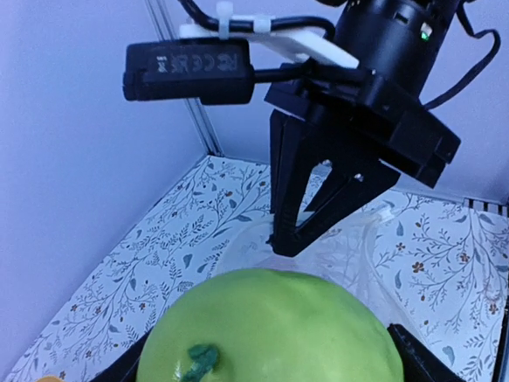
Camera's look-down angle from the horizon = 38 degrees
